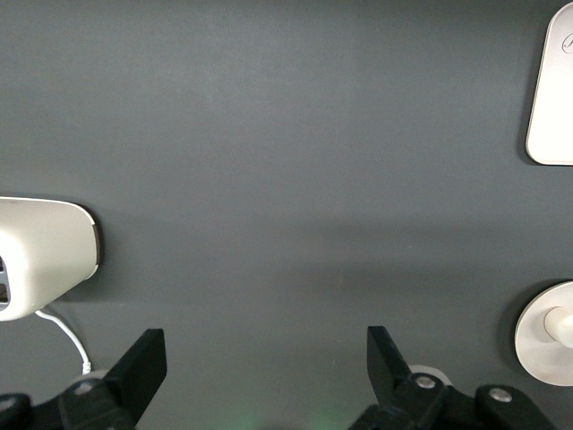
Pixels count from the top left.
**Question:** Please compare the surface at (482, 133) and the surface at (260, 403) and say which is nearer to the camera. Answer in a sentence.
**Answer:** The nearer one is the surface at (482, 133).

**Question:** What's the camera depth reading for the surface at (368, 247)? Roughly is fine. Tell me briefly.
**Answer:** Maybe 572 mm.

**Question:** Give the 3D distance separating the surface at (238, 25) and the surface at (482, 133). Roughly is fine. Tell me briefly.
**Answer:** Roughly 397 mm in a straight line.

**Question:** How far into the scene is the surface at (467, 16), counting from the camera? Roughly is fine. Tell me briefly.
**Answer:** Close to 489 mm.

**Question:** What's the depth to the surface at (238, 25)? Roughly is fine. Answer in a sentence.
**Answer:** The camera is 499 mm from the surface at (238, 25).

**Question:** I'd like the distance from the camera to the surface at (458, 64). Roughly is fine. Answer in a sentence.
**Answer:** It's 503 mm away.

**Question:** Depth estimate for the surface at (214, 130), please. Roughly is fine. Tell me briefly.
**Answer:** Roughly 534 mm.

